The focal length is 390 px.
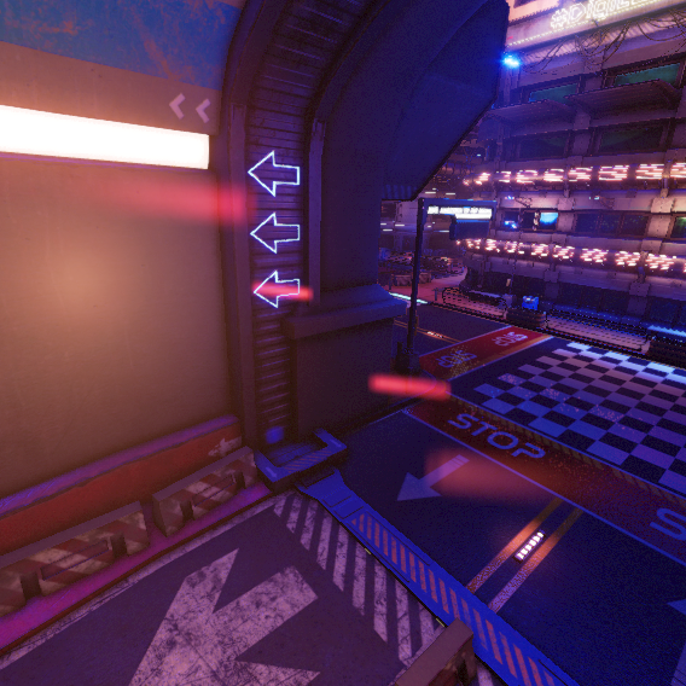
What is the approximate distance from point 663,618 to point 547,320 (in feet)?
61.9

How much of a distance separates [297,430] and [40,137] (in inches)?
354

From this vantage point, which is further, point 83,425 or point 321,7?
point 83,425

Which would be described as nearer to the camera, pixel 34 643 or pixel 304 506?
pixel 34 643

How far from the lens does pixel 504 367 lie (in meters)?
18.4

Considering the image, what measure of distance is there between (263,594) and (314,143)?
32.7 feet

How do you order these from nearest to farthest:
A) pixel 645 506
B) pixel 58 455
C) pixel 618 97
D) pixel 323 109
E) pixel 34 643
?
pixel 34 643 < pixel 58 455 < pixel 323 109 < pixel 645 506 < pixel 618 97

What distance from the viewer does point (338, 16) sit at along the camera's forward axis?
23.7 ft

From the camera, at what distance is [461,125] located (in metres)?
14.0

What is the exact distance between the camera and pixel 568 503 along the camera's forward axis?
1013 centimetres

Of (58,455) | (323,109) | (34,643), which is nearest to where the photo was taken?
(34,643)

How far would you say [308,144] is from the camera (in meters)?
9.38

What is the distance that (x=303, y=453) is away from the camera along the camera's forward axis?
37.2ft

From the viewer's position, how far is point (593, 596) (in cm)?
776

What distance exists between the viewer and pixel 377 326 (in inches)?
497

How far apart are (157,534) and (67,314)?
508 cm

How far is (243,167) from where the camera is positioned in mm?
8517

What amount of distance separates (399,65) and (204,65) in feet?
15.7

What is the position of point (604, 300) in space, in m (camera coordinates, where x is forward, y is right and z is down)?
(25.12, 16.82, -2.79)

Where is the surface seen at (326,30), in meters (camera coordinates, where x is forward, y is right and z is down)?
(7.46, -0.33, -6.18)

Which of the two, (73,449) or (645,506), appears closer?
(73,449)

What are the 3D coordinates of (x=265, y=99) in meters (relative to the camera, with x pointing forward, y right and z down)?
(8.37, -1.73, -5.39)

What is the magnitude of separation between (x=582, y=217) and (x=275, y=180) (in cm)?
2372
